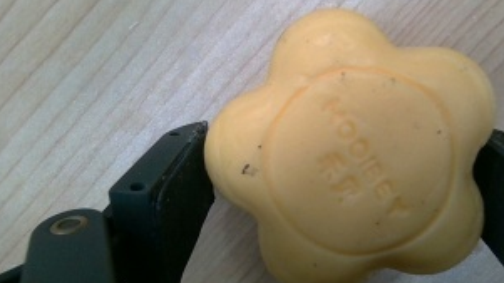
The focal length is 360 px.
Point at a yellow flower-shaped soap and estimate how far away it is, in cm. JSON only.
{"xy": [342, 148], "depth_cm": 6.0}
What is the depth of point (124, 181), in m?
0.064
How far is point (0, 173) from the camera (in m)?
0.113
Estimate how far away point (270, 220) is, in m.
0.063
